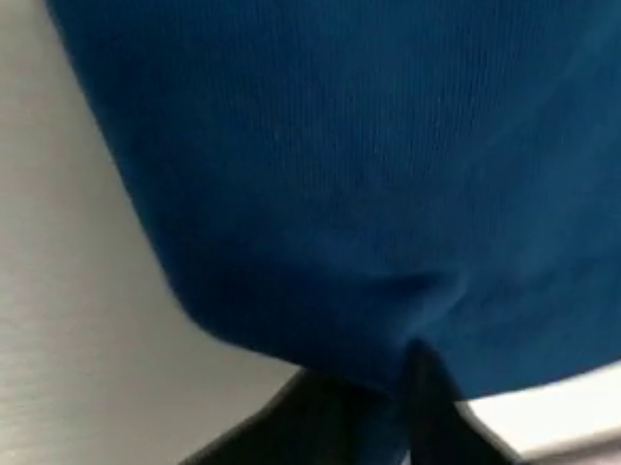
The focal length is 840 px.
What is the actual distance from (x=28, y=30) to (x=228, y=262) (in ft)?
0.142

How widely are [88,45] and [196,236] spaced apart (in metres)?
0.031

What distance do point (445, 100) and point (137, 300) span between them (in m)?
0.050

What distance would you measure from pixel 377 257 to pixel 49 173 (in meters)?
0.052

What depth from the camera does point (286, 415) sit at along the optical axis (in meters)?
0.107

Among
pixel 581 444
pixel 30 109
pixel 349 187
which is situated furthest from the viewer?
pixel 581 444

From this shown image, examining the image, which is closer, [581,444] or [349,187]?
[349,187]

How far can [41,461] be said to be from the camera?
13.5 centimetres

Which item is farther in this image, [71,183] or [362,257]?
[362,257]

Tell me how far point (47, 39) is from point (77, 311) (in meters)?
0.042

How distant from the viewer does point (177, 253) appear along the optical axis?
0.112 meters

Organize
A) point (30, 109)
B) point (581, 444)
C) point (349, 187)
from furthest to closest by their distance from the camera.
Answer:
point (581, 444) > point (349, 187) > point (30, 109)

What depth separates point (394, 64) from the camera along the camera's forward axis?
0.105 metres

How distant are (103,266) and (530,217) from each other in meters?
0.069

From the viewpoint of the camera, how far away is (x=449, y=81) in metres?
0.110

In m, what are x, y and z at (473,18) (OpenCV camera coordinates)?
(0.021, -0.027, 0.104)

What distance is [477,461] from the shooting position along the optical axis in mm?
89

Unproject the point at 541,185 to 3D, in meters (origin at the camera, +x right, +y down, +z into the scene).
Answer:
(0.037, -0.008, 0.131)

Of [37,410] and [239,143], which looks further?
[37,410]

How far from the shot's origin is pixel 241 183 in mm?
108

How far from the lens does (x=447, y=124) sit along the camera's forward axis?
115 mm

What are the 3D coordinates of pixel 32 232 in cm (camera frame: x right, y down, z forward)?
(-3.2, 0.0, 10.1)

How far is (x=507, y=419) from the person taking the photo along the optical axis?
0.653 feet
